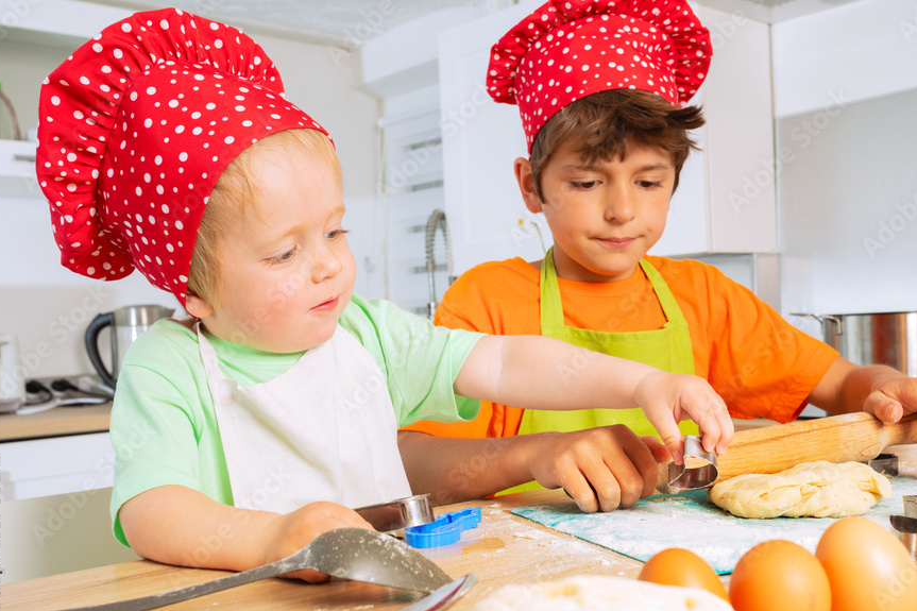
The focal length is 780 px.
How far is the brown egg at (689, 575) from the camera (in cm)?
44.2
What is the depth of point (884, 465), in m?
0.956
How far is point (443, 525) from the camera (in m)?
0.708
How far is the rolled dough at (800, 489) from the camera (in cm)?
77.4
